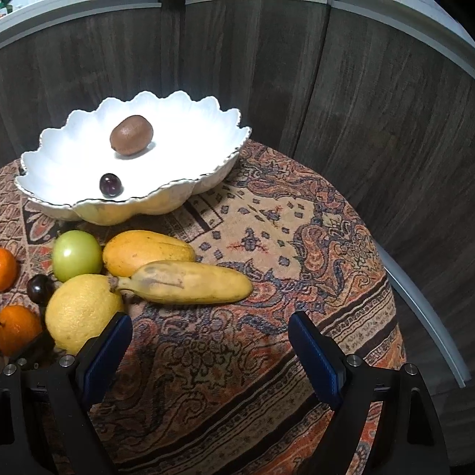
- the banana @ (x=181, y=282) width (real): 28 millimeters
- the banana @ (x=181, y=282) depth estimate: 143 millimeters
